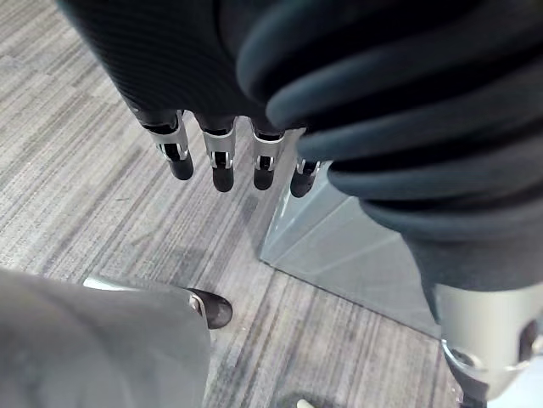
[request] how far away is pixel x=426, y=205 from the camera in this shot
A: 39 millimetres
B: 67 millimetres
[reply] B
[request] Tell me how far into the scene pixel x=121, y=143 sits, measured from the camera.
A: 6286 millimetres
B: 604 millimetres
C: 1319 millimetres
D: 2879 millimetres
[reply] B
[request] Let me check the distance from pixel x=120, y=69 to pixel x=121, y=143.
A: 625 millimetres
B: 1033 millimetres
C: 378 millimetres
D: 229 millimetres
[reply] A
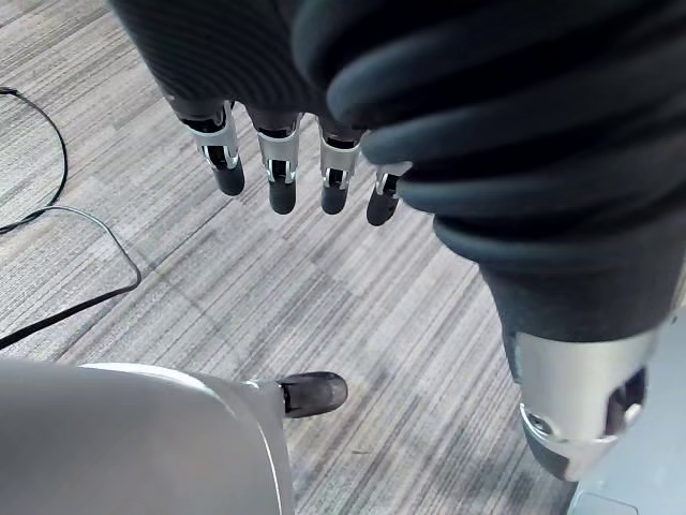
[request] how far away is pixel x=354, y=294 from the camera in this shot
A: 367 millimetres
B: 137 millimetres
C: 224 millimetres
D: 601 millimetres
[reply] D
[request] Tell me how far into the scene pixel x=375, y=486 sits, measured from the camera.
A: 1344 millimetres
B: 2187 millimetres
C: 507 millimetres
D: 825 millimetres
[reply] C
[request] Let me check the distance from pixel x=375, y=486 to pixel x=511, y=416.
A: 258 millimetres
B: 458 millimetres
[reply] A
